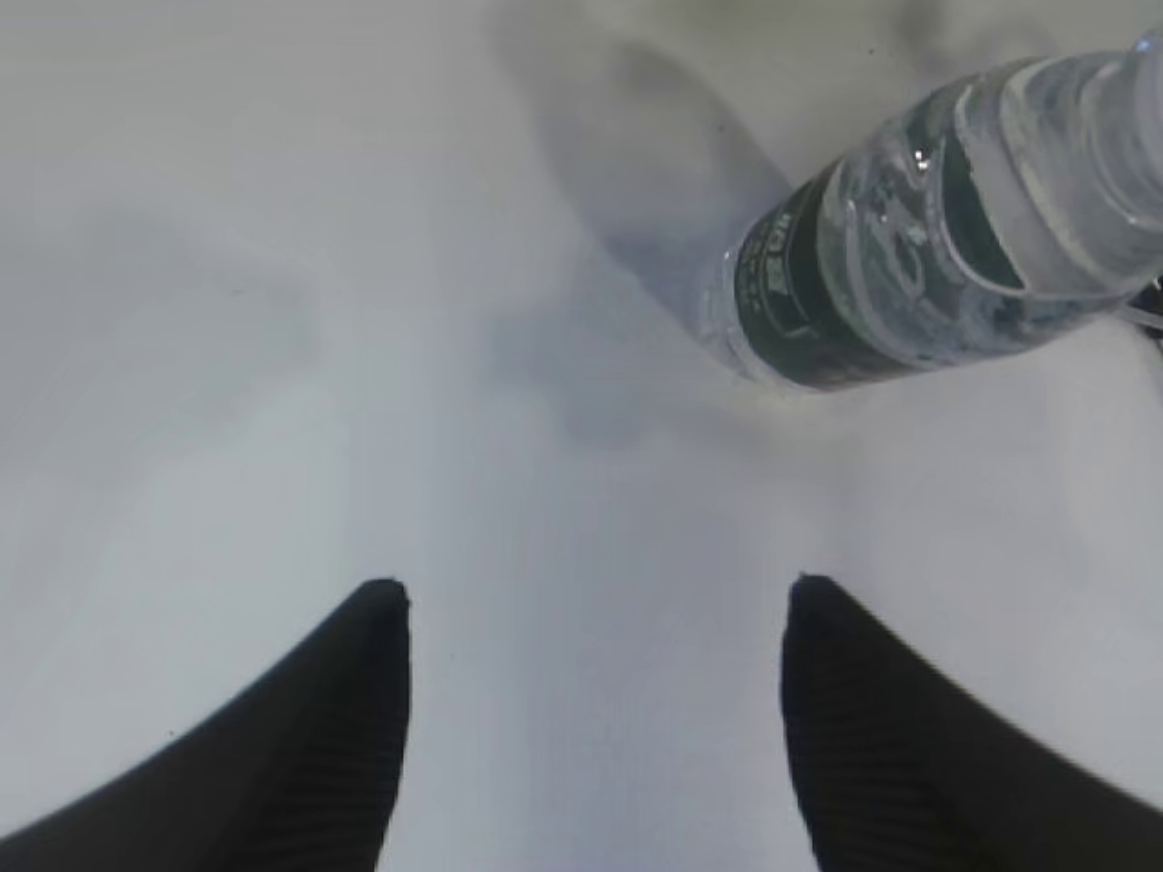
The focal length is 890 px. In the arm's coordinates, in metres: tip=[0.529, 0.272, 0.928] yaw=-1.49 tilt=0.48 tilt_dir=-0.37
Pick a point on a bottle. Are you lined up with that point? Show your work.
Bottle: at (909, 237)
Where the gripper would land: (479, 543)
Gap right in the picture ≈ 0.074 m
Gap up in the picture ≈ 0.070 m
Picture right, in the arm's axes = (cos(yaw), sin(yaw)) = (cos(-1.49), sin(-1.49)) = (0.081, -0.997)
Picture up, in the arm's axes = (-sin(yaw), cos(yaw)) = (0.997, 0.081)
Move = gap right × picture right + gap up × picture up = 0.074 × (0.081, -0.997) + 0.070 × (0.997, 0.081) = (0.076, -0.068) m
Target = tip + move = (0.529, 0.272) + (0.076, -0.068) = (0.605, 0.204) m
Length of the move = √(0.076² + (-0.068)²) = 0.102 m
Lined up (within 0.02 m)? 0.102 ≥ 0.02, so no
